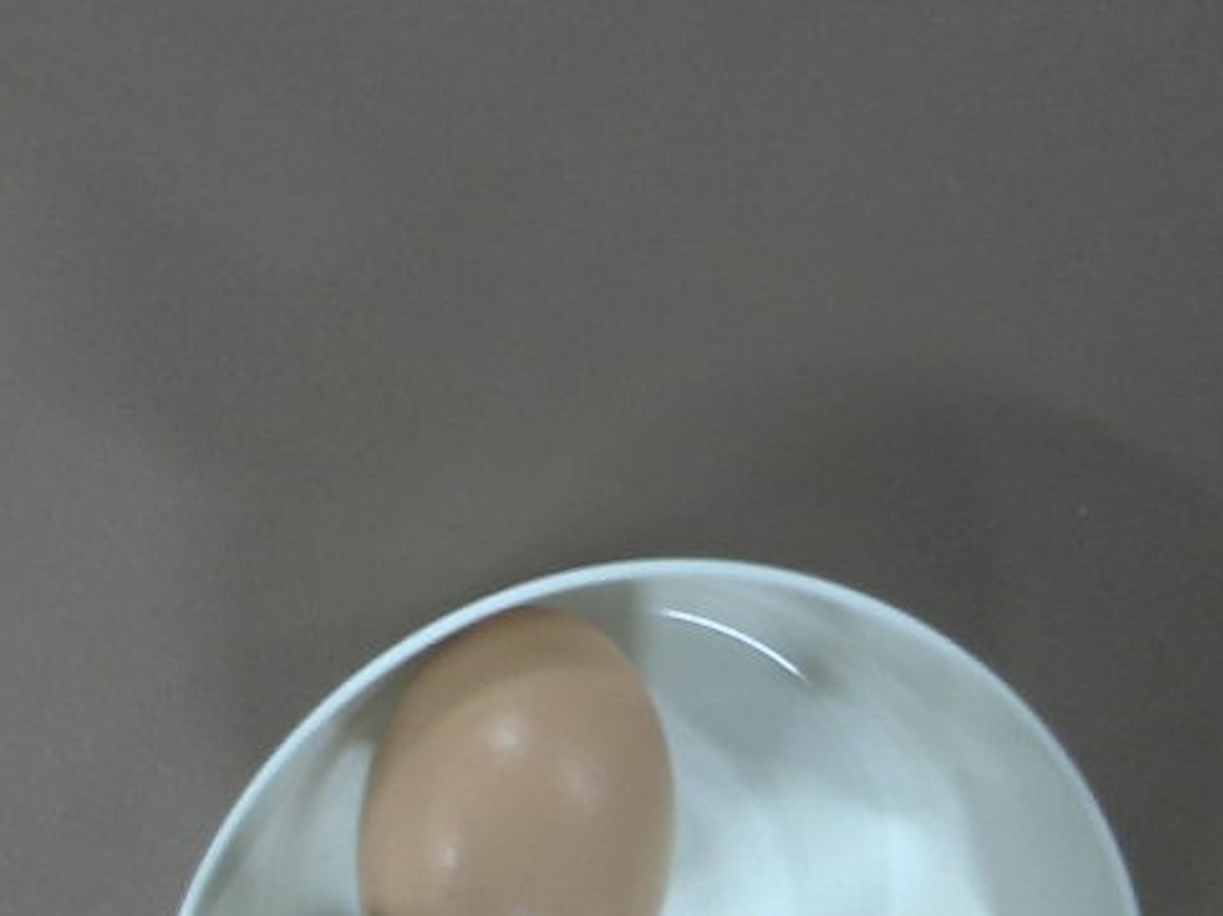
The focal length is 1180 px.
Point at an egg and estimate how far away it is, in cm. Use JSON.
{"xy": [519, 805], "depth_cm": 14.7}
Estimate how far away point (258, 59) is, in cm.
17.6
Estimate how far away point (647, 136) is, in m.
0.18
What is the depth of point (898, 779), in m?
0.17
